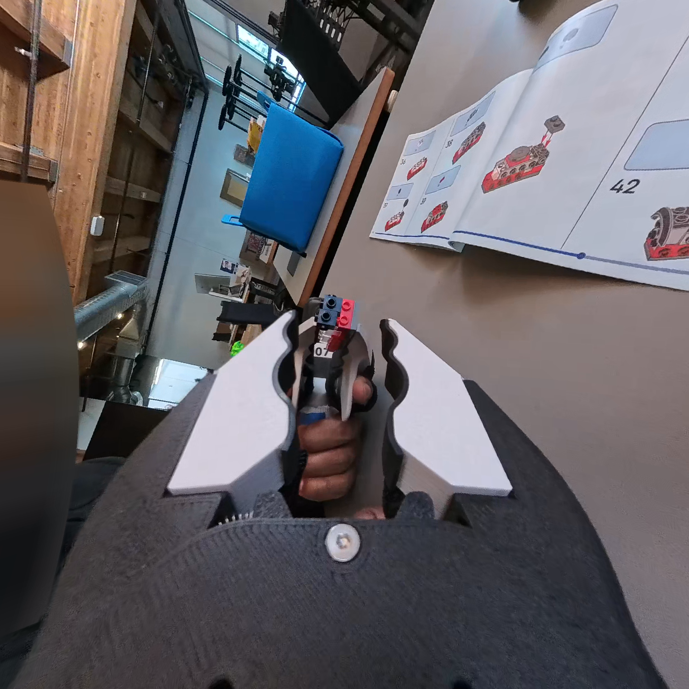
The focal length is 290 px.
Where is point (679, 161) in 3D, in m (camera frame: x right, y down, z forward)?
(0.139, -0.076, 0.120)

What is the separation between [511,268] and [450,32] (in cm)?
36.5

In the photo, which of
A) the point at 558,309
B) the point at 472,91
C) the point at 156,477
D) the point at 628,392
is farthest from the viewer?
the point at 472,91

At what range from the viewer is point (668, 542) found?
3.84 inches

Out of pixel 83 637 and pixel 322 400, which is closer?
pixel 83 637

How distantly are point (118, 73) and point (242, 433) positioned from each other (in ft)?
17.037

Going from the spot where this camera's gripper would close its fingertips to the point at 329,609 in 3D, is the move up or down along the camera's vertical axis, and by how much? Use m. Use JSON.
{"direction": "down", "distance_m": 0.054}

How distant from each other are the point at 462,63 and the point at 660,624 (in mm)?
437

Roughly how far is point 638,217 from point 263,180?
1.070 metres

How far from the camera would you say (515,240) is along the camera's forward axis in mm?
165

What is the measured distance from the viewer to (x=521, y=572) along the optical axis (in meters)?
0.048

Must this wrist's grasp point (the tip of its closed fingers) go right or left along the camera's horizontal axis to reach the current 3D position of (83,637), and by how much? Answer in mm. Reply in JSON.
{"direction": "left", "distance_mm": 37}

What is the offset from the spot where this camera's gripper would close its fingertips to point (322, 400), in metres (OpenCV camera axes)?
(-0.017, 0.062, 0.090)

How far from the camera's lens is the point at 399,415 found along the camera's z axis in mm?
81

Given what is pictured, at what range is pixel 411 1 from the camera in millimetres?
1979

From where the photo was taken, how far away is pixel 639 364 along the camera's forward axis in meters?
0.116

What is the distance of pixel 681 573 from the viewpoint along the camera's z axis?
0.306ft

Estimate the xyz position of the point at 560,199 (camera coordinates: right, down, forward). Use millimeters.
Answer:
(113, -76, 151)

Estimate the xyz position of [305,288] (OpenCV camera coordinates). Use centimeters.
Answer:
(-13.4, -19.2, 99.4)

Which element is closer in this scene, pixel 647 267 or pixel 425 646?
pixel 425 646

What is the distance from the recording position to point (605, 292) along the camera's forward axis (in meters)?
0.133

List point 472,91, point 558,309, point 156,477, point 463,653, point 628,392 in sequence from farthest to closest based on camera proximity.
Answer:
1. point 472,91
2. point 558,309
3. point 628,392
4. point 156,477
5. point 463,653

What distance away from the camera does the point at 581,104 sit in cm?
14.8

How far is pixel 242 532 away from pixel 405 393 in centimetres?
5.6

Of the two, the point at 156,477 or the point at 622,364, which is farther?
the point at 622,364

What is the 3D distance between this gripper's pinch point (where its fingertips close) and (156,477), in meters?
0.107

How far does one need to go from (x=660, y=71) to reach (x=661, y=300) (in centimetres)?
10.6
